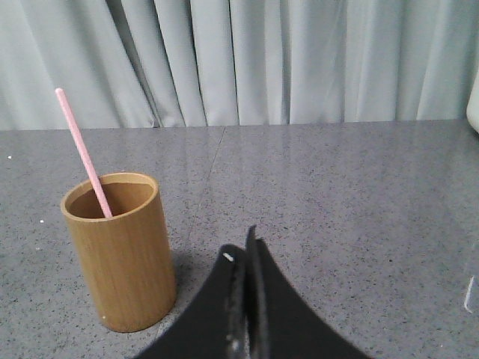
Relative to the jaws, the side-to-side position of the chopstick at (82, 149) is 14.8 cm left.
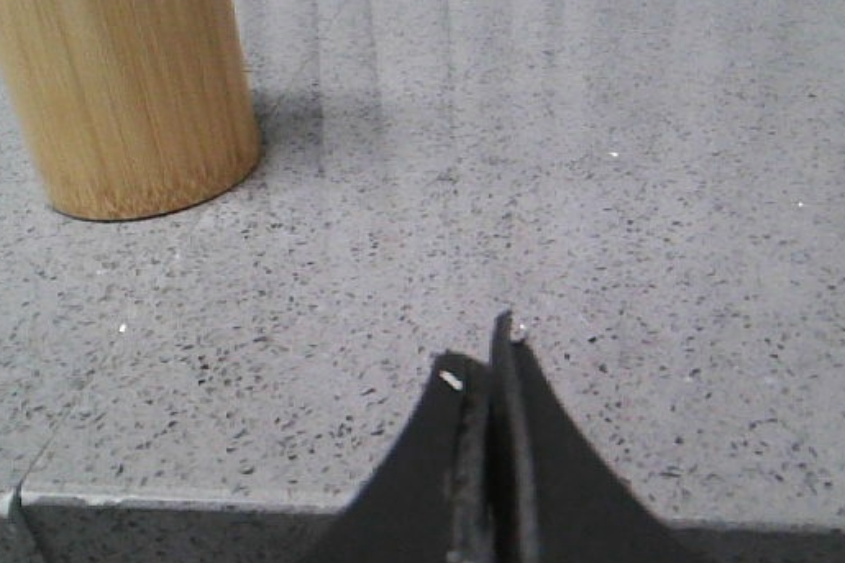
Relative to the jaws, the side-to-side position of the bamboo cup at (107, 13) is 11.6 cm left.
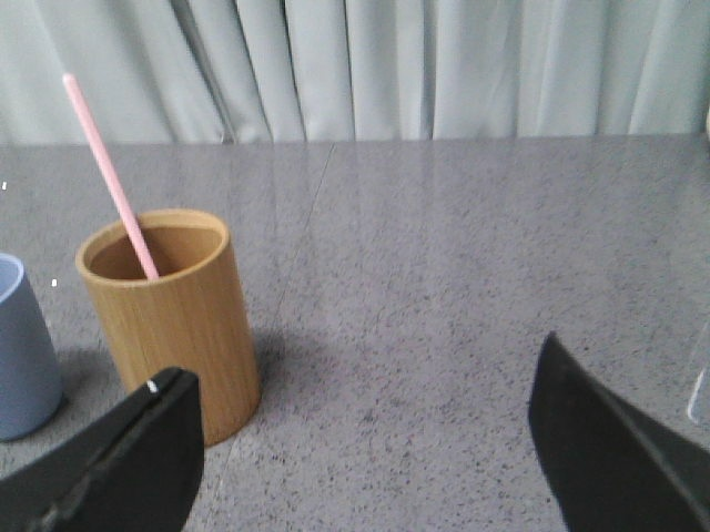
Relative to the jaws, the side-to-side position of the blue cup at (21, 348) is 20.3 cm left.
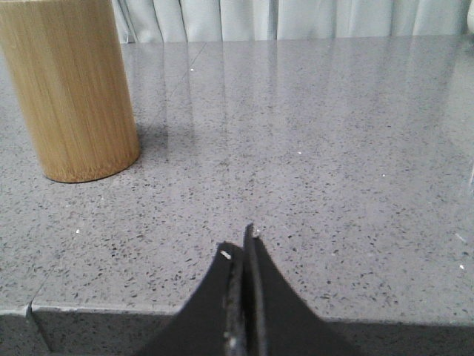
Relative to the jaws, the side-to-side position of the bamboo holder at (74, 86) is 11.3 cm left.
